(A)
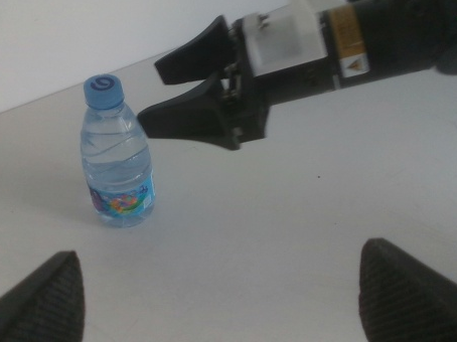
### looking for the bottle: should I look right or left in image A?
Left.

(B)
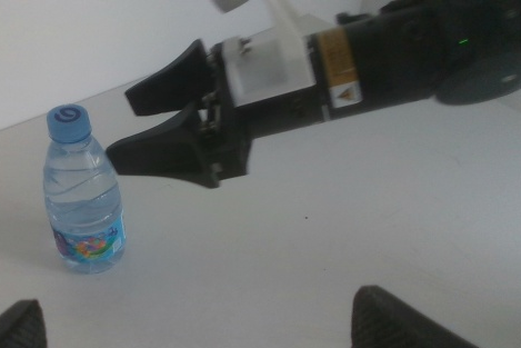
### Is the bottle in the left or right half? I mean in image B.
Left.

